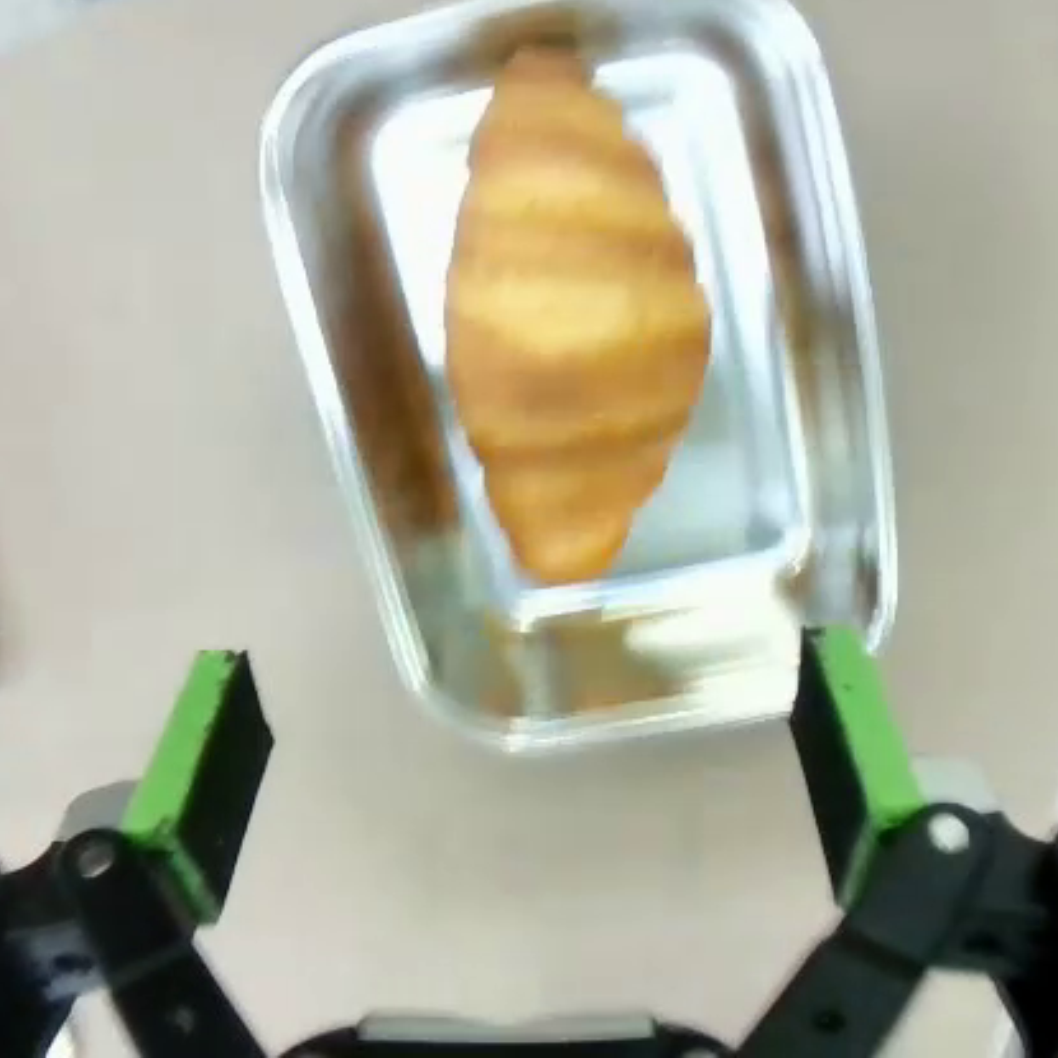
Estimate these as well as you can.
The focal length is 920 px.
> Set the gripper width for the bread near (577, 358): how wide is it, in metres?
0.064 m
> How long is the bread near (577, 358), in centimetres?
13.9 cm
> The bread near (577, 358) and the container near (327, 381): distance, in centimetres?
5.8 cm
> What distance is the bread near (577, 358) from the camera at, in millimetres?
209 mm
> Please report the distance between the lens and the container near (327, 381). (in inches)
8.3 in
